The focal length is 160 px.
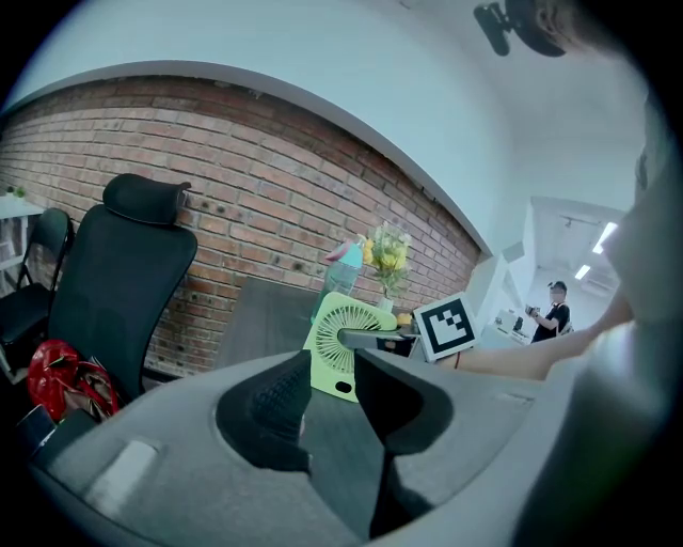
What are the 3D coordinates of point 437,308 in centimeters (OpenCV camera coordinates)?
(11.6, 4.3, 17.2)

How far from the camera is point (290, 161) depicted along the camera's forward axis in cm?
52.2

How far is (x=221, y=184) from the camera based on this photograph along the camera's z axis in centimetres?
45.3

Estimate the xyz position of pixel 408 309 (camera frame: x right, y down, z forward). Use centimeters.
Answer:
(44.2, 24.2, 98.0)

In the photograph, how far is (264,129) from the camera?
445 millimetres

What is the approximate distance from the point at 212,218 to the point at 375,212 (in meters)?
0.67

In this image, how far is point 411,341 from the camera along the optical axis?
0.609 feet

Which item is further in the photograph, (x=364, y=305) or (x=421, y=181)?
(x=421, y=181)

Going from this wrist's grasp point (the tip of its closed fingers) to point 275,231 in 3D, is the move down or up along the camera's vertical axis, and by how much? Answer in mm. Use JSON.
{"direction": "up", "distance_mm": 208}

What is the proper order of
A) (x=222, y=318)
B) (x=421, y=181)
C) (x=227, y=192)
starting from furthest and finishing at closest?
1. (x=421, y=181)
2. (x=222, y=318)
3. (x=227, y=192)

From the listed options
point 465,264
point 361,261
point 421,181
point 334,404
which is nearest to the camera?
point 334,404

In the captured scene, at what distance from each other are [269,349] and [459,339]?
31.4cm

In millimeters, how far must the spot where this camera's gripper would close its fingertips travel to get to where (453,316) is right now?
134

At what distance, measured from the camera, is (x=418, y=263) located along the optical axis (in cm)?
92.7

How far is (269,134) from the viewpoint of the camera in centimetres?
45.8

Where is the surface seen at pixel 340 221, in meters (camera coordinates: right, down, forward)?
(0.005, -0.215, 0.669)

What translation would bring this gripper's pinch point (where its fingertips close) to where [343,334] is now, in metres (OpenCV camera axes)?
(-0.003, 0.046, 0.133)

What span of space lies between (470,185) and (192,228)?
4.617 feet

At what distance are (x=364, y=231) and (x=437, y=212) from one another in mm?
540

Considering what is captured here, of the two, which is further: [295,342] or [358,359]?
[295,342]

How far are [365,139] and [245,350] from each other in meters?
0.79

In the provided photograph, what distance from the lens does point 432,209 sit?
854mm

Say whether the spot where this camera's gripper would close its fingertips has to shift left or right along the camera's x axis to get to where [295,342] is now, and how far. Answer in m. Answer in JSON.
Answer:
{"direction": "left", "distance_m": 0.108}

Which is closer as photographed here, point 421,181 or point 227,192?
point 227,192

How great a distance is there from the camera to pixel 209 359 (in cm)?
60.2

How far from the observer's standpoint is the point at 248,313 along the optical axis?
36.4 centimetres
